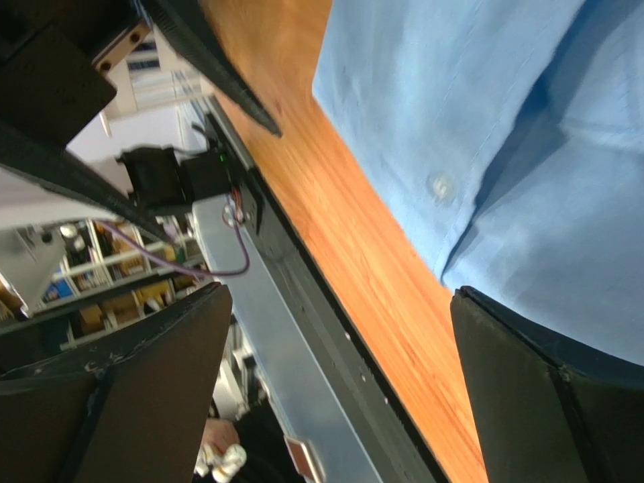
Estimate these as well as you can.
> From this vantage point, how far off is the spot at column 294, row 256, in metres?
0.506 metres
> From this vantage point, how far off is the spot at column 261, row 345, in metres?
0.829 metres
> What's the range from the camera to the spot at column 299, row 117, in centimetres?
38.1 centimetres
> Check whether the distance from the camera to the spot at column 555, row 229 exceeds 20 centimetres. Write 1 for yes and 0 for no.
0
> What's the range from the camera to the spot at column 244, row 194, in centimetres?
58.0 centimetres
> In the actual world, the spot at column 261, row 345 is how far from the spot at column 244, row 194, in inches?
14.2 inches
